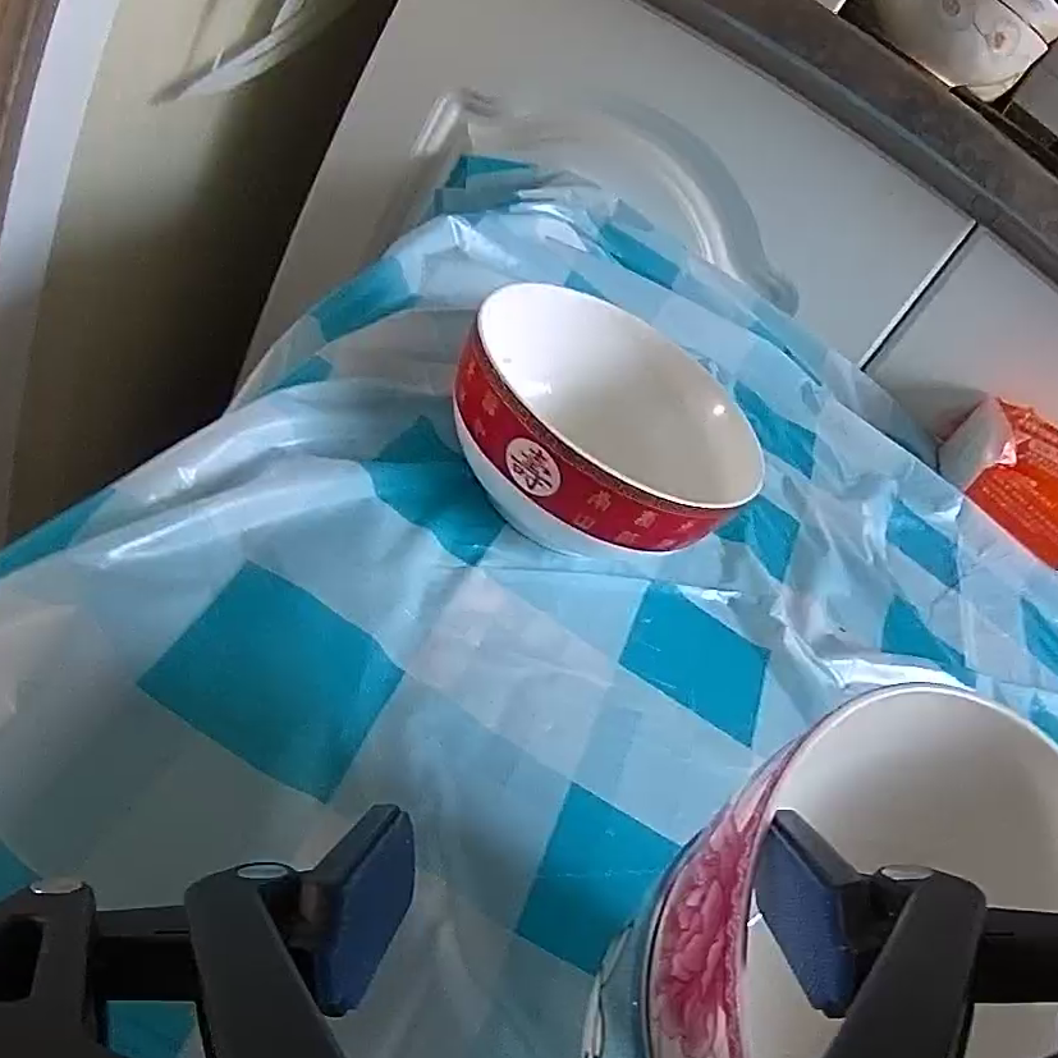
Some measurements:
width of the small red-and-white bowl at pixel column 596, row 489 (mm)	100
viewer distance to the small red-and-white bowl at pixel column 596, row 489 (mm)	286
